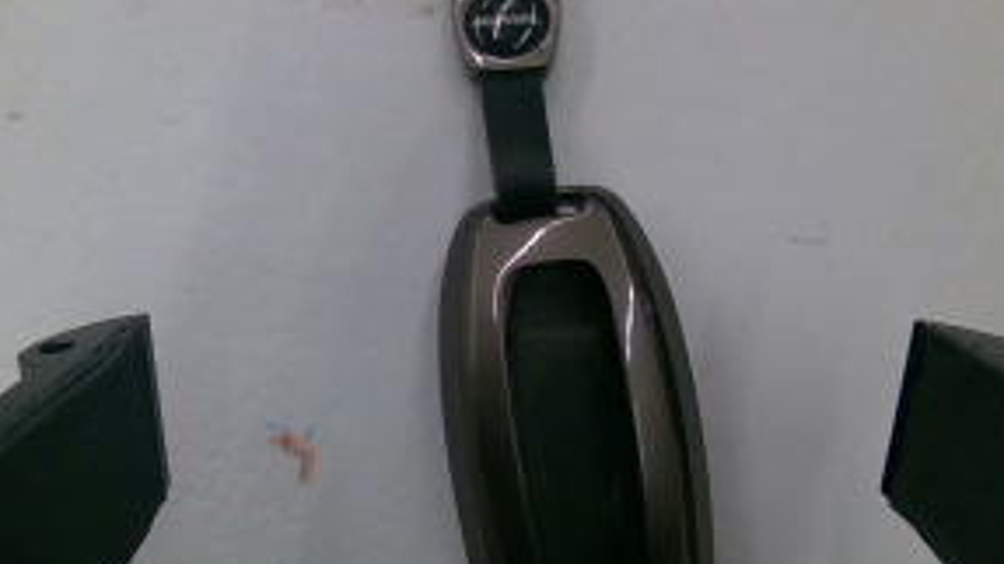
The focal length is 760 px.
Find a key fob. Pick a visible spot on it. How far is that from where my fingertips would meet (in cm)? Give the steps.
Where the fingertips would meet: pixel (512, 355), depth ≈ 11.4 cm
Key fob: pixel (575, 446), depth ≈ 12.5 cm
Ahead = object depth - fingertip depth = 12.5 - 11.4 = 1.1 cm
Right of the fingertips ≈ 1.1 cm
Down from the fingertips ≈ 1.6 cm
Straight-line distance = √(ahead² + right² + down²) = √(1.1² + 1.1² + 1.6²) = 2.2 cm
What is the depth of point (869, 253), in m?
0.139
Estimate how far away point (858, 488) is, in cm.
13.3
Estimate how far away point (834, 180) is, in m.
0.142
